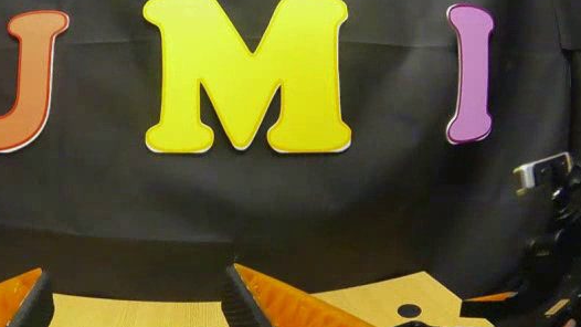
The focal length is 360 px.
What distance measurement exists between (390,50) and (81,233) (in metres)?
0.665

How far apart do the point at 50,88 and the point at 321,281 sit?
2.111 feet

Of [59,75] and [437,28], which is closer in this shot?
[59,75]

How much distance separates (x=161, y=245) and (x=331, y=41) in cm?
48.6

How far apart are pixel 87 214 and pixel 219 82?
32.6cm

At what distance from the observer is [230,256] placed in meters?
0.598

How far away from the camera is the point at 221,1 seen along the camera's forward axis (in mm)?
506

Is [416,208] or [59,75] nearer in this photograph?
[59,75]

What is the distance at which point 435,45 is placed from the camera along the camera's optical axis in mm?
646

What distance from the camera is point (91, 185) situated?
490 mm

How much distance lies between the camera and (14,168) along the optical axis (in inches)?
17.33

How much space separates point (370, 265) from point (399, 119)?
0.333m

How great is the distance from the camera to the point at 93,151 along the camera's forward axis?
1.580ft

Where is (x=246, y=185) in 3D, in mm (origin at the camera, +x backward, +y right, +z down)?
(-573, -70, 39)

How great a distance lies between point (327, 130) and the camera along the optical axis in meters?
0.601

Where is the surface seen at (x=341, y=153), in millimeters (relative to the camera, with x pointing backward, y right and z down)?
(-621, 92, -19)

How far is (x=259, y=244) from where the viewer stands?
0.608 meters

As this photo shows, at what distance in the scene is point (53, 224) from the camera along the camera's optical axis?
0.481 metres

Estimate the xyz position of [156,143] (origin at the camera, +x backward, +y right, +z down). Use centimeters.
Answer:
(-51.0, -20.4, -3.5)

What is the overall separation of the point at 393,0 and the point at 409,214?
0.470 metres
